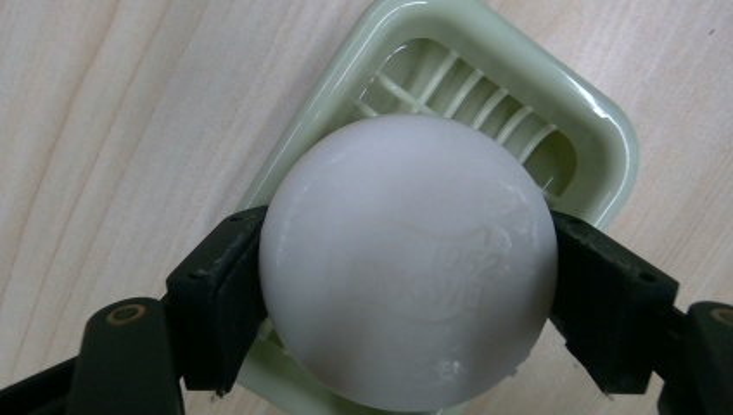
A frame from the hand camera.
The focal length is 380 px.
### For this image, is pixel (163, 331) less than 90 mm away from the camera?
yes

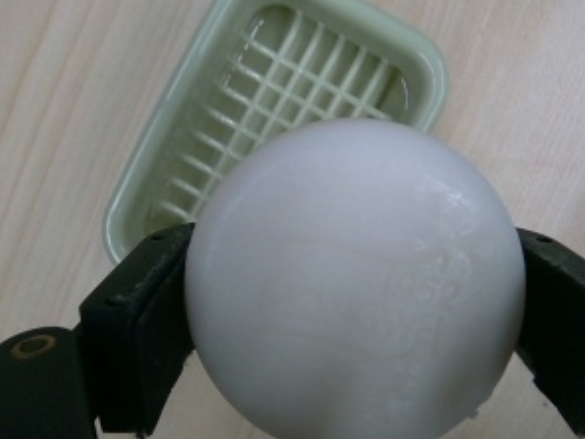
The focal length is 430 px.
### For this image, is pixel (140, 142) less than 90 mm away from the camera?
no

